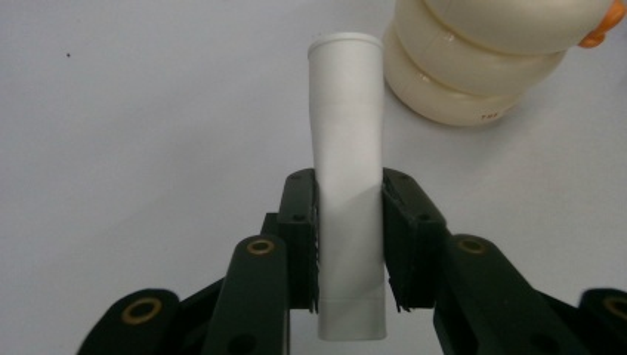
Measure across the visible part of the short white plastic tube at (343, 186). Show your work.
Real size ≈ 1.5 cm
Endpoints: (320, 186), (381, 186)
Apparent size = 381 - 320 = 61 px
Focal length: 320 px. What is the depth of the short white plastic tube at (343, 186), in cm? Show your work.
Depth = focal length × real size / apparent size = 320 × 1.5 / 61 = 7.9 cm
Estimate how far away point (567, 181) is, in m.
0.214
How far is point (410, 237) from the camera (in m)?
0.066
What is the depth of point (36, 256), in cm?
16.3
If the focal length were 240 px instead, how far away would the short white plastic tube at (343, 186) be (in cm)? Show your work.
Depth = focal length × real size / apparent size = 240 × 1.5 / 61 = 5.9 cm
